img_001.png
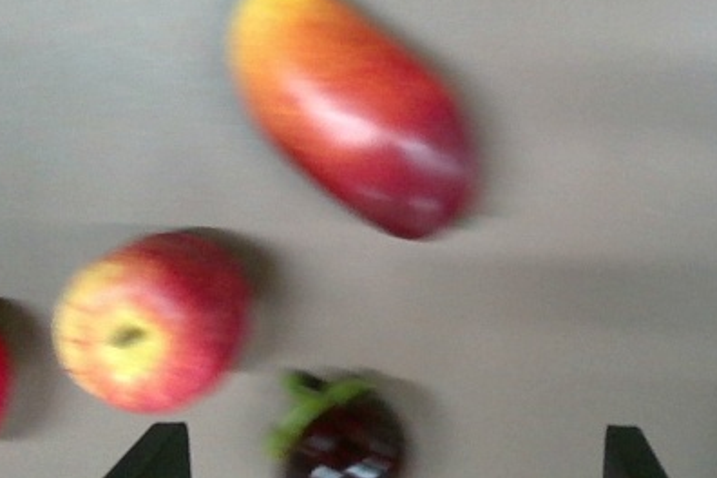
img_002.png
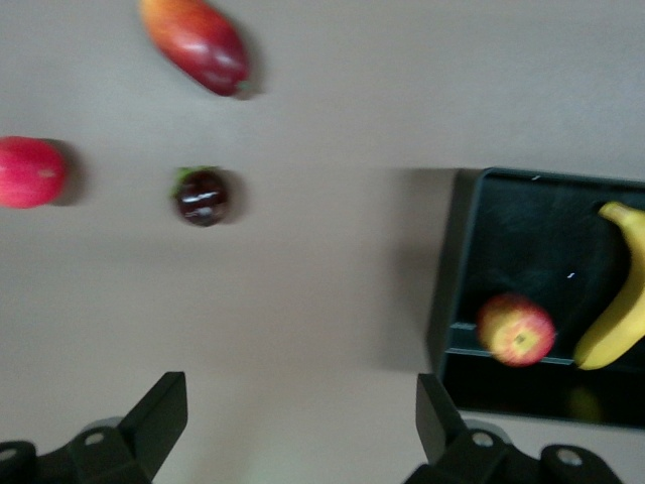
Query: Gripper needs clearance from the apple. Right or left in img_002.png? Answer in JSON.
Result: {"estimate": "left"}
